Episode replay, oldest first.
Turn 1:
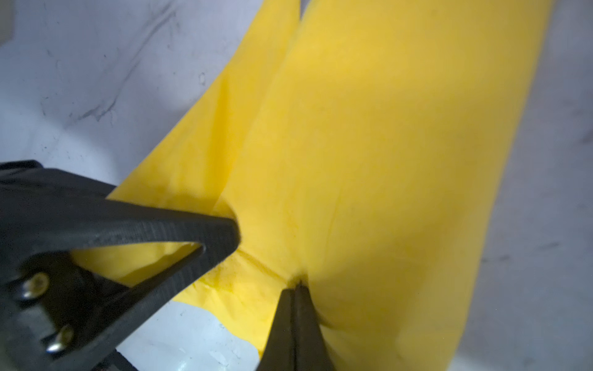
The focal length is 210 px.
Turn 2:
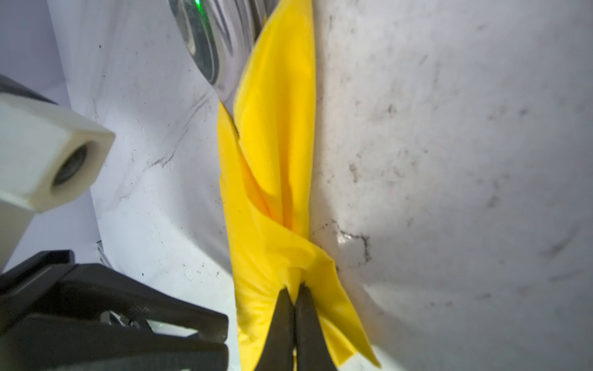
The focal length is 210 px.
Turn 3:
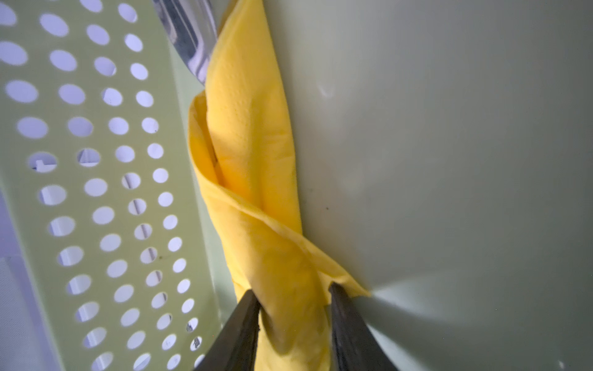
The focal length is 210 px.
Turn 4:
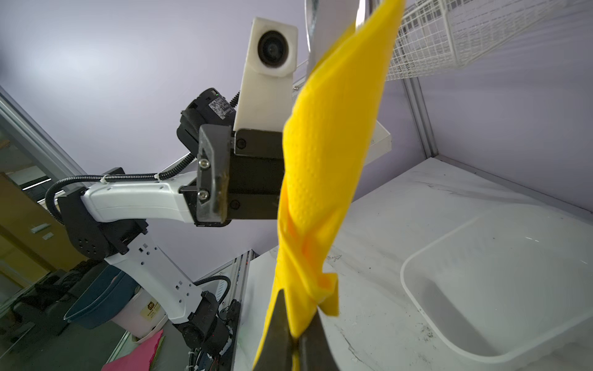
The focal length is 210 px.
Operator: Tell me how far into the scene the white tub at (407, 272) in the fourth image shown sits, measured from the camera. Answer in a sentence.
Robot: The white tub at (407, 272) in the fourth image shown sits 366 millimeters from the camera.
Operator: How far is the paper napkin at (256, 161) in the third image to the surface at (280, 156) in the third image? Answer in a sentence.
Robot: The segment joining the paper napkin at (256, 161) in the third image and the surface at (280, 156) in the third image has a length of 9 millimeters.
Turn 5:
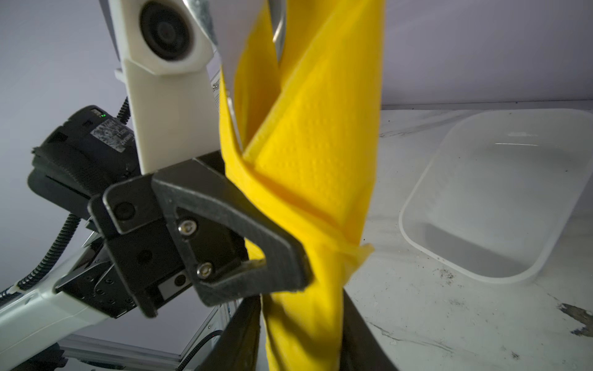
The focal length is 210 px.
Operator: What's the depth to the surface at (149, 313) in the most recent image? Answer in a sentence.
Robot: The camera sees the surface at (149, 313) in the most recent image at a depth of 106 millimeters.
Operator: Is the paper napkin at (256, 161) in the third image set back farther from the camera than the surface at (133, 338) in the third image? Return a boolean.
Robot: false
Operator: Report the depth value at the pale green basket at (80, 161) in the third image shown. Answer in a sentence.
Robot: The camera sees the pale green basket at (80, 161) in the third image shown at a depth of 108 millimeters.
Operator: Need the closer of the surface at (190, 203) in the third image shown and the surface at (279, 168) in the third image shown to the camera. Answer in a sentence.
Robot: Comparing the surface at (190, 203) in the third image shown with the surface at (279, 168) in the third image shown, the nearer to the camera is the surface at (279, 168) in the third image shown.
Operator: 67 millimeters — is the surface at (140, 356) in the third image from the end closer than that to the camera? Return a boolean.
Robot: false
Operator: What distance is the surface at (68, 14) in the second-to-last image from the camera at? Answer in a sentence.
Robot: The camera is separated from the surface at (68, 14) in the second-to-last image by 532 millimeters.
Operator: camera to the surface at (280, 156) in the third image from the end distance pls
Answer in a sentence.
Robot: The surface at (280, 156) in the third image from the end lies at roughly 83 millimeters from the camera.
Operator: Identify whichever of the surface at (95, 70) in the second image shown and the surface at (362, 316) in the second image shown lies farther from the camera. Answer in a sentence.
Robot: Of the surface at (95, 70) in the second image shown and the surface at (362, 316) in the second image shown, the more distant from the viewpoint is the surface at (95, 70) in the second image shown.
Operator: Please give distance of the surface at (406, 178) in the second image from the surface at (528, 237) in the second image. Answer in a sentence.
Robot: The estimated distance from the surface at (528, 237) in the second image to the surface at (406, 178) in the second image is 31 millimeters.
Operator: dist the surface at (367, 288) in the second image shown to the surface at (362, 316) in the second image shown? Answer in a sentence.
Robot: The estimated distance from the surface at (362, 316) in the second image shown to the surface at (367, 288) in the second image shown is 14 millimeters.
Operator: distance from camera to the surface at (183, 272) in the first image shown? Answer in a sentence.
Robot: The estimated depth of the surface at (183, 272) in the first image shown from the camera is 87 millimeters.
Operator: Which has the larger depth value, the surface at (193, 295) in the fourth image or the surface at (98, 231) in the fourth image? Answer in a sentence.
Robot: From the camera's viewpoint, the farther of the surface at (193, 295) in the fourth image and the surface at (98, 231) in the fourth image is the surface at (193, 295) in the fourth image.
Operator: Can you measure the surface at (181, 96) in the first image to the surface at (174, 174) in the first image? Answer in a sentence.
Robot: Measured point to point, the surface at (181, 96) in the first image and the surface at (174, 174) in the first image are 35 millimeters apart.
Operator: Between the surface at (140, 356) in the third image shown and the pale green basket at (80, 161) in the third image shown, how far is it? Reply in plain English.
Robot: Straight-line distance, the pale green basket at (80, 161) in the third image shown to the surface at (140, 356) in the third image shown: 116 millimeters.
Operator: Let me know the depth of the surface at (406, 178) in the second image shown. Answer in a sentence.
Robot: The camera is separated from the surface at (406, 178) in the second image shown by 67 millimeters.
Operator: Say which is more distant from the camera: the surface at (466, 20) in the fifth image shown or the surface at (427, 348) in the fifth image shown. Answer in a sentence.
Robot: Of the surface at (466, 20) in the fifth image shown and the surface at (427, 348) in the fifth image shown, the more remote from the camera is the surface at (466, 20) in the fifth image shown.
